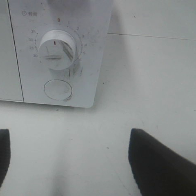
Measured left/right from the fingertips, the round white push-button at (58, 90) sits 0.012 m left.
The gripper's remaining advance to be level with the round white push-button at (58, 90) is 0.137 m.
